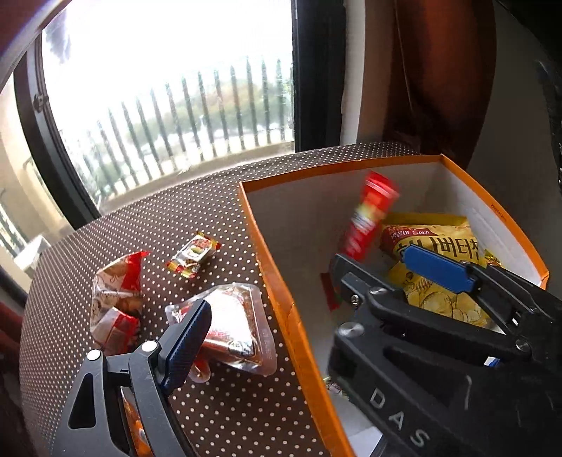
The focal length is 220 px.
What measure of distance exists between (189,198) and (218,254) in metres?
0.149

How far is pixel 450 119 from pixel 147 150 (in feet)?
2.607

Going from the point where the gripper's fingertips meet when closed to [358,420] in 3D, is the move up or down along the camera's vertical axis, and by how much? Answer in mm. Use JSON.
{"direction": "down", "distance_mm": 123}

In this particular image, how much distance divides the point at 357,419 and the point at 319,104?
25.52 inches

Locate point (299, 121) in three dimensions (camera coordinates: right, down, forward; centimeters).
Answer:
(4.3, -35.0, 55.0)

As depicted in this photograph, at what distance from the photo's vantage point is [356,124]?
0.484 meters

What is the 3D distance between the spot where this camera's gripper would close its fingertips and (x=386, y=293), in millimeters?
67

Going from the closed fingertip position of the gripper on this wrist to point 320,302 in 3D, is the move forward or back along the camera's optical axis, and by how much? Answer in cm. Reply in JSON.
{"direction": "forward", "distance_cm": 8.9}

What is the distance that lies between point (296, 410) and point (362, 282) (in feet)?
0.474

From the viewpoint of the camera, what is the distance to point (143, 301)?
23.0 centimetres

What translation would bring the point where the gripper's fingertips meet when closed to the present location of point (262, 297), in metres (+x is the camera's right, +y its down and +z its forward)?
(-0.023, 0.022, 0.097)

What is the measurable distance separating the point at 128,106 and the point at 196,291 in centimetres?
49.9

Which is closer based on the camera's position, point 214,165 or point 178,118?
point 178,118

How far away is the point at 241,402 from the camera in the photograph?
160 millimetres

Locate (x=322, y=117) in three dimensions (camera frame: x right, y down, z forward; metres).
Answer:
(0.107, -0.355, 0.533)

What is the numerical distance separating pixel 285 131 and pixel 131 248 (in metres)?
0.530

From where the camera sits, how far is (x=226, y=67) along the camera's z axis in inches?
15.54

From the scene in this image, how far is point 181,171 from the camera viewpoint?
566 millimetres

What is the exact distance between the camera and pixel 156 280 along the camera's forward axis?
0.250m

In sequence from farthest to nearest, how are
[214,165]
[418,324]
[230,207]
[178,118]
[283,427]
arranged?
[214,165] > [178,118] > [230,207] > [283,427] > [418,324]

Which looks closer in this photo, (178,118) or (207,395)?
(207,395)

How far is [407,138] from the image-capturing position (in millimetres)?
491

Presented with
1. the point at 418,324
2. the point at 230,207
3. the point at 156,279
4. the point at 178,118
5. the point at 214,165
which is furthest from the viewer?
the point at 214,165

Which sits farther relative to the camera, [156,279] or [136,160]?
[136,160]

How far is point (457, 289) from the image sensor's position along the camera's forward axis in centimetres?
8.7

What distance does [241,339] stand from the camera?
0.510 feet

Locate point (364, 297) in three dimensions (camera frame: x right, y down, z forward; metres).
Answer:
(0.033, 0.022, 0.085)
